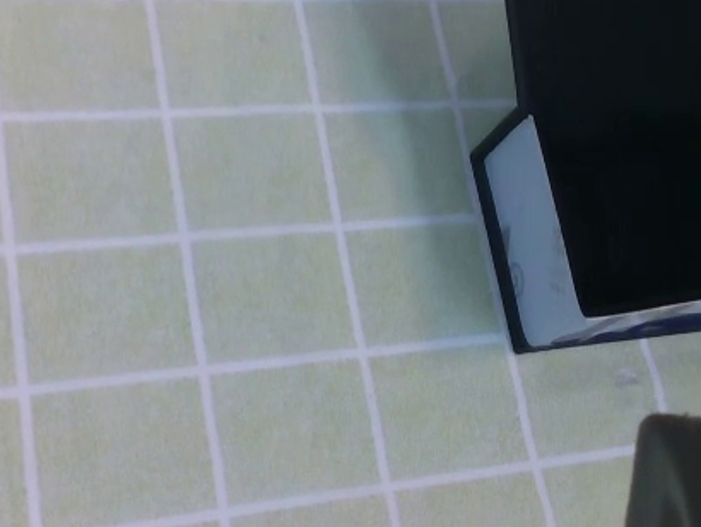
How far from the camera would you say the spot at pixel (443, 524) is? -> 0.296 metres
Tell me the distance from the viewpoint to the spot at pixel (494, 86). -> 0.352 metres
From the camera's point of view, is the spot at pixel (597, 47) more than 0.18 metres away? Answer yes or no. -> Yes
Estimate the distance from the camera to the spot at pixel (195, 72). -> 0.321 metres
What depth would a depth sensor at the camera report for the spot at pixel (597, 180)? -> 0.302 metres
